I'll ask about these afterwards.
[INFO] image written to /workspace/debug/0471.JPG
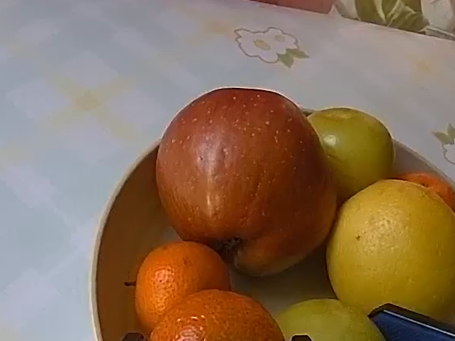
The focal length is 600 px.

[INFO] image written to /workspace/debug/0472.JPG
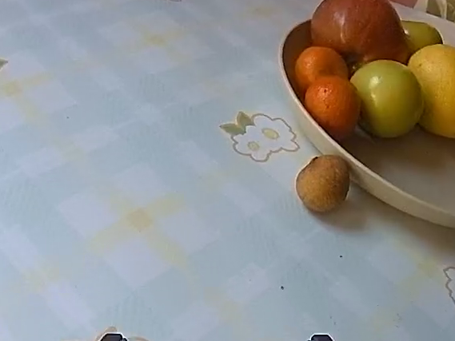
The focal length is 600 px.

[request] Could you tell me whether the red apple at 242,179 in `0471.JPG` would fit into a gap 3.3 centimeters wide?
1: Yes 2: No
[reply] 2
